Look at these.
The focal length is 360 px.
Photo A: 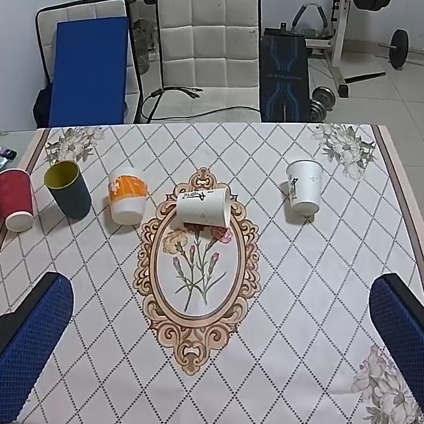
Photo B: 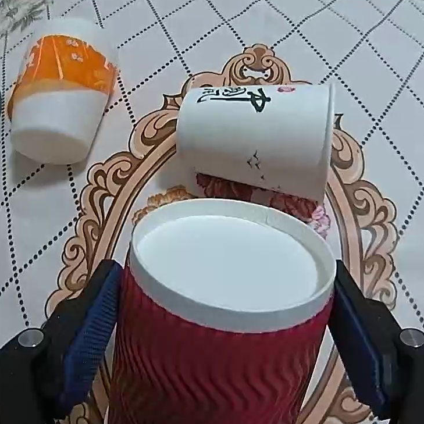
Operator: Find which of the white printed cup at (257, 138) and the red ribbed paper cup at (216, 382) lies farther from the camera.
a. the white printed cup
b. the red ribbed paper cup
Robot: a
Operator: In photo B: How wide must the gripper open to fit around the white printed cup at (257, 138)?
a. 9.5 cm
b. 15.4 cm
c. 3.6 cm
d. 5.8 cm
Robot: d
